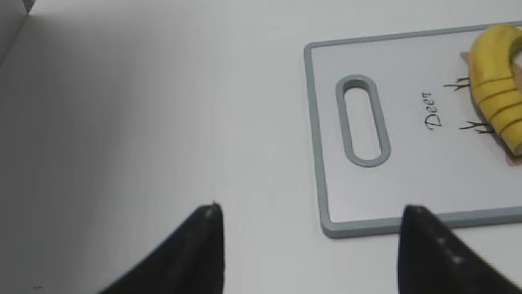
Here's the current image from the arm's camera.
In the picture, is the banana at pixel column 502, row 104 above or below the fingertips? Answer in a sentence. The banana at pixel column 502, row 104 appears above the fingertips in the picture.
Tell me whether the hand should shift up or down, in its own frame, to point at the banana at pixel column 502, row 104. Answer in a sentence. In the gripper frame, the vertical direction toward the banana at pixel column 502, row 104 is down.
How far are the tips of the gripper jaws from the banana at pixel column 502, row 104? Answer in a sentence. The banana at pixel column 502, row 104 lies roughly 33.9 cm from the fingertips.
